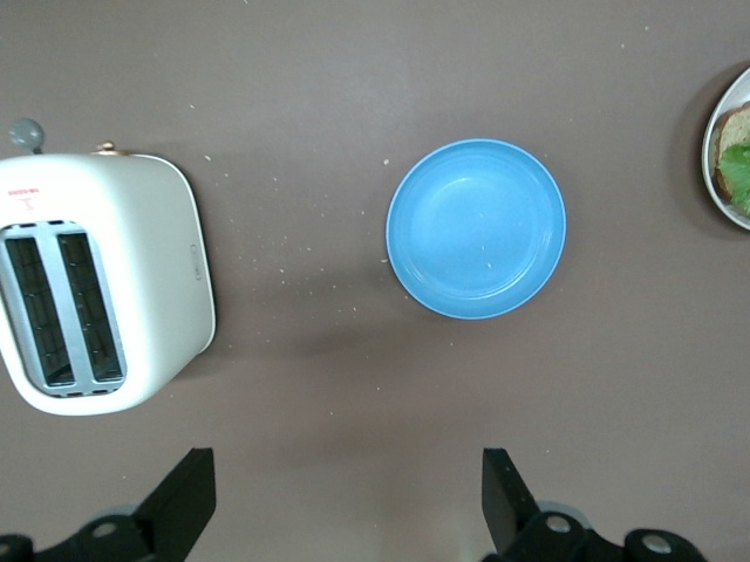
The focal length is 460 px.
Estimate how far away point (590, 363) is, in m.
0.565
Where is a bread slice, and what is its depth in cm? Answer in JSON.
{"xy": [733, 125], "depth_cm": 47.9}
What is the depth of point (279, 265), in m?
0.528
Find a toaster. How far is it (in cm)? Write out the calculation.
Pixel: (108, 301)
Opposite edges: (83, 155), (118, 410)
Size in the image = √((118 − 83)² + (410 − 155)²) = 257 px
Real size ≈ 21.5 cm
Depth = focal length × real size / size in the image = 460 × 21.5 / 257 = 38.5 cm
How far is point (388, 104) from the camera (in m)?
0.488
